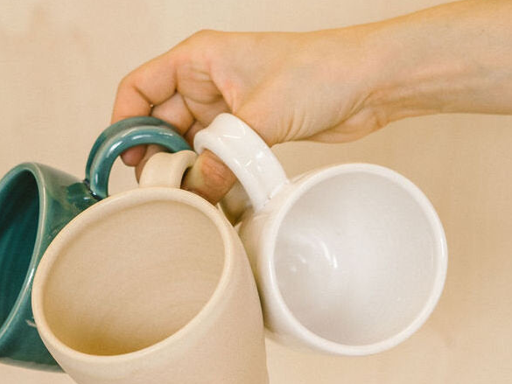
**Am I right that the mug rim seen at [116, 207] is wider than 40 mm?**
Yes.

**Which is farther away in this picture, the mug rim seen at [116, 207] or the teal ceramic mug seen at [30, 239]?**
The teal ceramic mug.

